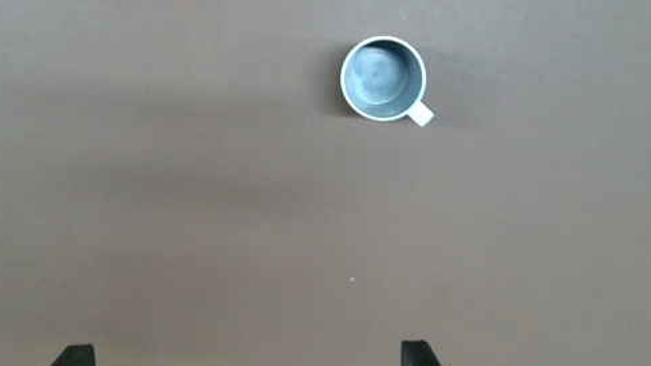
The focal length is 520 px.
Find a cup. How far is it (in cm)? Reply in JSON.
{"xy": [383, 75], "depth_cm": 59.2}
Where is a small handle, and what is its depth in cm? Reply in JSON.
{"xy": [425, 115], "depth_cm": 59.9}
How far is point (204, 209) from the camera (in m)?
0.656
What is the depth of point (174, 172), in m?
0.649
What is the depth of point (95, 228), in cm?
67.9
